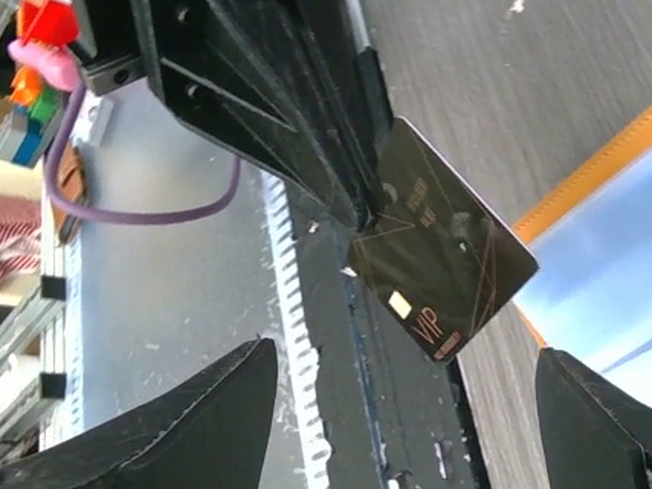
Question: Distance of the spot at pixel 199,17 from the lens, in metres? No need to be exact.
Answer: I'd say 0.21 metres.

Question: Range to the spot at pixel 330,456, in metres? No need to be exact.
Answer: 0.40 metres or so.

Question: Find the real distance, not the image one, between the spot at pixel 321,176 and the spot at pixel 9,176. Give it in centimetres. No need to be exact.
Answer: 162 centimetres

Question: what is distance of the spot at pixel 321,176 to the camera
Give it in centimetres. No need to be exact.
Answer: The spot at pixel 321,176 sits about 21 centimetres away.

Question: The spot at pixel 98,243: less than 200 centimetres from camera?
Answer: Yes.

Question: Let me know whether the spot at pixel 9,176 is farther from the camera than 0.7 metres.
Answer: Yes.

